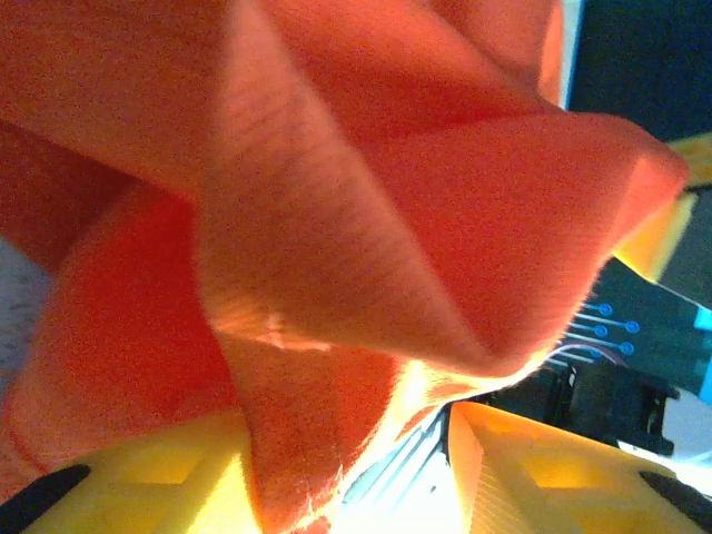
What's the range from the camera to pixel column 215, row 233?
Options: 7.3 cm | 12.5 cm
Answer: 7.3 cm
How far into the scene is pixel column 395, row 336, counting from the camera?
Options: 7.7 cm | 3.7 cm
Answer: 7.7 cm
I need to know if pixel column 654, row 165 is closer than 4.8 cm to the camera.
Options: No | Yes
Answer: No
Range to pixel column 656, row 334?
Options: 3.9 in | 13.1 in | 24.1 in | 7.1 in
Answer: 24.1 in
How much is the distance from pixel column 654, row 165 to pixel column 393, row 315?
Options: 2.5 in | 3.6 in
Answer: 3.6 in
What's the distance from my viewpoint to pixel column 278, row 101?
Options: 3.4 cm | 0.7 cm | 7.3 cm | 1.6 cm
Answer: 7.3 cm
